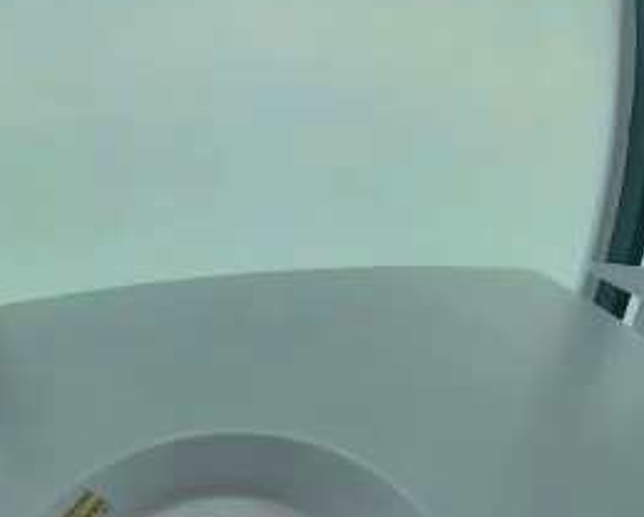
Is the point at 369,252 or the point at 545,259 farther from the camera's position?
the point at 545,259

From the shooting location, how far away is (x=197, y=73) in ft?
2.24

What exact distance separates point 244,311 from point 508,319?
22.1 centimetres

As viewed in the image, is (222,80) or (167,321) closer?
(167,321)

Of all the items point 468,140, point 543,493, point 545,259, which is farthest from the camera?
point 545,259

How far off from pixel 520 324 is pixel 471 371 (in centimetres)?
10.9

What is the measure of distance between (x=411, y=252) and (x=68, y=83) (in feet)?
2.49

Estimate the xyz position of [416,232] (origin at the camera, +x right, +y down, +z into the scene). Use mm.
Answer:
(204, -60, 877)

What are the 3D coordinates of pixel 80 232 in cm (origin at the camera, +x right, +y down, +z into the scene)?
(-46.6, -8.2, 67.9)

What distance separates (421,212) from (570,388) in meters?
0.67

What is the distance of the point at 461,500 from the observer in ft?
0.43

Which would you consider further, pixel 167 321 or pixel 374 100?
pixel 374 100

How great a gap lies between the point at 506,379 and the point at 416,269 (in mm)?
218

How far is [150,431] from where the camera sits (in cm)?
15.7

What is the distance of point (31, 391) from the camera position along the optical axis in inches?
7.23

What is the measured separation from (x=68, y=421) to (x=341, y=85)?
74.9cm

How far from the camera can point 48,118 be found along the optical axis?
61.8cm

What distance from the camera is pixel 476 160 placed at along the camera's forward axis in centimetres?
87.1

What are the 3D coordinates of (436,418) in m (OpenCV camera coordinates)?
(0.062, 0.077, 0.184)

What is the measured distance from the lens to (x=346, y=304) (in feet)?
1.07

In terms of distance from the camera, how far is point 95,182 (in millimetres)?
669

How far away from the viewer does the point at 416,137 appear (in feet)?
2.71

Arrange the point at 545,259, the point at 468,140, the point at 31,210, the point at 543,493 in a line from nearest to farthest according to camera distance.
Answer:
1. the point at 543,493
2. the point at 31,210
3. the point at 468,140
4. the point at 545,259
